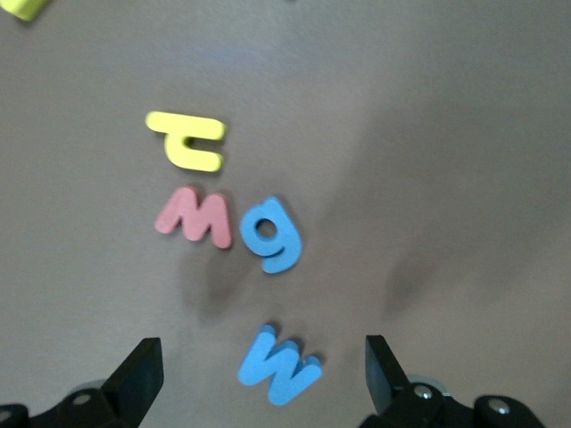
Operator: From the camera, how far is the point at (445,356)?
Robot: 181 millimeters, roughly.
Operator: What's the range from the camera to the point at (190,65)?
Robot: 154 millimeters or so.
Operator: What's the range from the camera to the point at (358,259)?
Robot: Estimated at 171 millimeters.
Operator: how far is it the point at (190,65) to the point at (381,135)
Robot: That's roughly 93 millimeters.
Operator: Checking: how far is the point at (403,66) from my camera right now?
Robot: Roughly 155 millimeters from the viewpoint.
